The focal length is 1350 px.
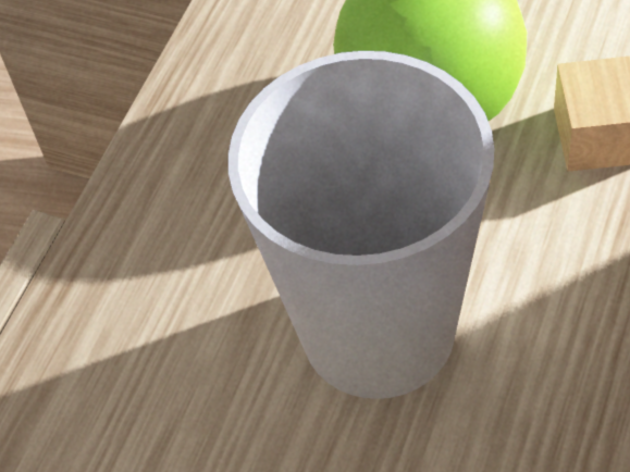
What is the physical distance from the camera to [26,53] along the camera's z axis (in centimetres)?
80.4

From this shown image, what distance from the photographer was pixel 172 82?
0.535m

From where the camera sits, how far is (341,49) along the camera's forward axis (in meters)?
0.478

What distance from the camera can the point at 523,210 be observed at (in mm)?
487

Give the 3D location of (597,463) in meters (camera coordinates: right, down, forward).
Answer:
(0.090, 0.072, 0.431)

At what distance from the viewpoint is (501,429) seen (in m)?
0.441

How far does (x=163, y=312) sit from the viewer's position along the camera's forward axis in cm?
47.6

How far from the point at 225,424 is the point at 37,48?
0.408 metres

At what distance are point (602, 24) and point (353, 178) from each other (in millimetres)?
152

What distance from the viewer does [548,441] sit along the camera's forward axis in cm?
43.7

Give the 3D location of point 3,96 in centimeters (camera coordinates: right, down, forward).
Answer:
(-22.0, -9.9, 95.5)

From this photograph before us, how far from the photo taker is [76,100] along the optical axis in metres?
0.828

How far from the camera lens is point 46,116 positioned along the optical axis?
857mm

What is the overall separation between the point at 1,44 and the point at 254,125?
1.485 feet

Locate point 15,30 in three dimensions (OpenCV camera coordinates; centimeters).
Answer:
(-17.5, -12.0, 78.8)

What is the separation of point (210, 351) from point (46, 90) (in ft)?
1.339
